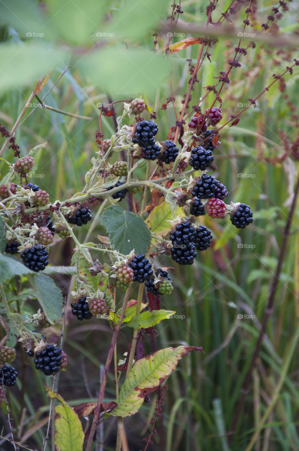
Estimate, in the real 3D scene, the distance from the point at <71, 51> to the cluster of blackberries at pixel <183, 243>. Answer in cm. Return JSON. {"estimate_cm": 19.2}
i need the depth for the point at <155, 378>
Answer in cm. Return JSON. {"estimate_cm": 36.1}
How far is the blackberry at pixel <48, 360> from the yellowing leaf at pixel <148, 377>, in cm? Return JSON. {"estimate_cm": 7.2}
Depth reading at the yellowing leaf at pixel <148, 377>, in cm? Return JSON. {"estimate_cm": 36.5}
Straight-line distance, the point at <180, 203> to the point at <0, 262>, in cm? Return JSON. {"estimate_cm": 12.3}
